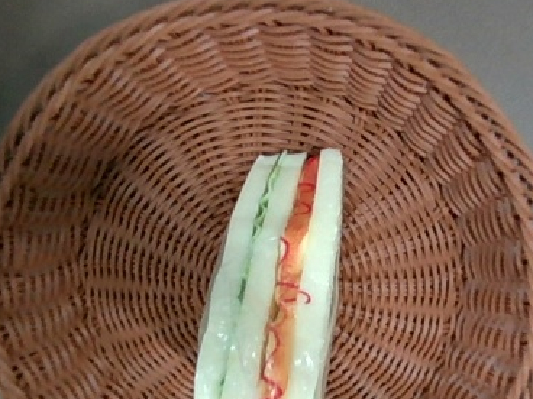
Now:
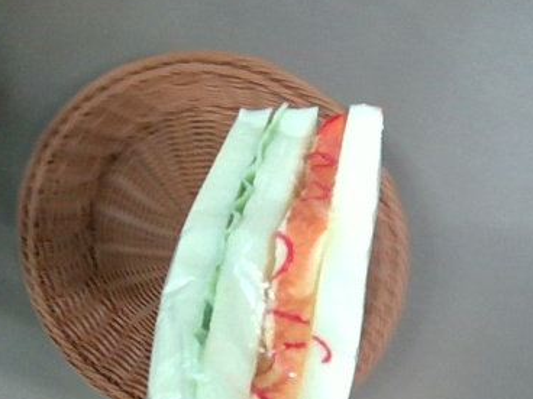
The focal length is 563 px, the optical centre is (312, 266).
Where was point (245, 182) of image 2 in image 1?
moved
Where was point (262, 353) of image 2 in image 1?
moved
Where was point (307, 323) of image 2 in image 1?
moved
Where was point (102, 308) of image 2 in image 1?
[67, 308]
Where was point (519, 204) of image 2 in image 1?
out of view
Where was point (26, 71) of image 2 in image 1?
out of view
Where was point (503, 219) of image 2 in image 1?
out of view
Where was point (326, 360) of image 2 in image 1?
moved
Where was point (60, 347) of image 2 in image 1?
out of view
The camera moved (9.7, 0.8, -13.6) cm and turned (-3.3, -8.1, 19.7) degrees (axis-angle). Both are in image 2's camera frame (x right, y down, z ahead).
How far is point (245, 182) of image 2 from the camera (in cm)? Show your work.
Same point in image 1: it moved, so can't triangulate
Depth ≈ 16.0 cm
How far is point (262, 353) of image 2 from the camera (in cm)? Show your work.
Same point in image 1: it moved, so can't triangulate
Depth ≈ 12.9 cm
